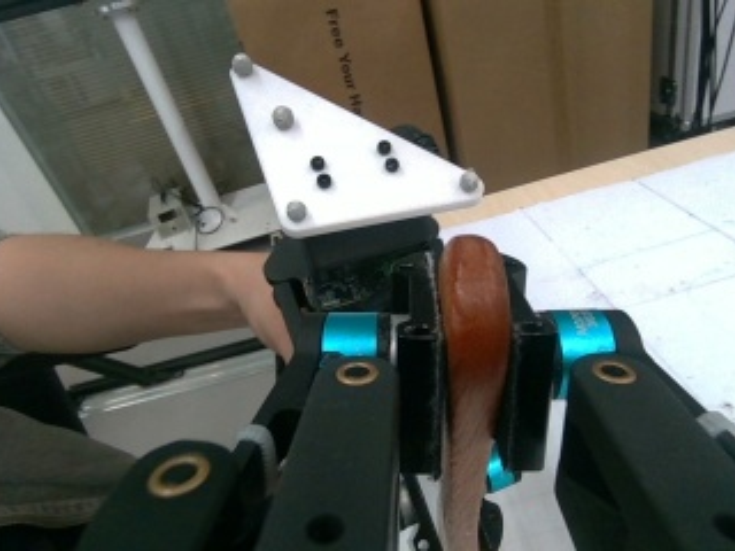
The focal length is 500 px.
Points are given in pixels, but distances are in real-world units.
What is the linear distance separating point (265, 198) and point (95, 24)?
1.076 metres

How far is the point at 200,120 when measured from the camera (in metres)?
2.740

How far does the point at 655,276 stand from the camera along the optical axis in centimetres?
38.4

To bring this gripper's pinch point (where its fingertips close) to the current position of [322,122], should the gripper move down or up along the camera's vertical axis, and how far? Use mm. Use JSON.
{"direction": "up", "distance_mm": 60}

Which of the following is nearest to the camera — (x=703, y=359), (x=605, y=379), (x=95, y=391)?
(x=605, y=379)

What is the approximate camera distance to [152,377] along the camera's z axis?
5.425ft

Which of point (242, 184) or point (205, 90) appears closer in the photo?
point (205, 90)

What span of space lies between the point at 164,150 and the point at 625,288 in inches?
105.35

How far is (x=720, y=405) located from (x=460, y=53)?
1695 millimetres

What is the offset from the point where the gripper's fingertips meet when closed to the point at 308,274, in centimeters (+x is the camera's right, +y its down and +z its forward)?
(-4.0, -0.9, 8.9)

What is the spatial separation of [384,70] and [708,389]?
1.772 meters

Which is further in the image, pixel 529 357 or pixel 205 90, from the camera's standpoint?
pixel 205 90

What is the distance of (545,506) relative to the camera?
0.256m

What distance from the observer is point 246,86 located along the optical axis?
0.172 meters

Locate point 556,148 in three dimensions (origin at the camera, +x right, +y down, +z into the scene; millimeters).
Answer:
(756, -508, 1936)

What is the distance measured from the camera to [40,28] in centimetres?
233.5

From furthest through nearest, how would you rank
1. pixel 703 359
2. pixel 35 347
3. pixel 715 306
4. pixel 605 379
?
pixel 35 347 > pixel 715 306 > pixel 703 359 > pixel 605 379

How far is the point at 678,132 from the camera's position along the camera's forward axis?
6.529 feet

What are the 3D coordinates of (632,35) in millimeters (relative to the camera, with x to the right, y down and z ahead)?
(977, -885, 1762)

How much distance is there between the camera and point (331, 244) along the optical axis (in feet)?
0.635

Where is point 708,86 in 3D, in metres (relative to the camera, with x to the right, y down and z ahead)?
(0.809, -0.450, 1.122)

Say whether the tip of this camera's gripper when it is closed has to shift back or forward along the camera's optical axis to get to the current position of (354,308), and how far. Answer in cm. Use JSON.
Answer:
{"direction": "forward", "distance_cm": 9.0}

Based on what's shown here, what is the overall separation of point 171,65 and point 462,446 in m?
2.897

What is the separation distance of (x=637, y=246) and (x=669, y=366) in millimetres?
150

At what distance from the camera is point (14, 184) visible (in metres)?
2.652

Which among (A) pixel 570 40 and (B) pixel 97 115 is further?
(B) pixel 97 115

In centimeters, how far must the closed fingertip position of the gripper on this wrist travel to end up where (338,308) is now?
9.4
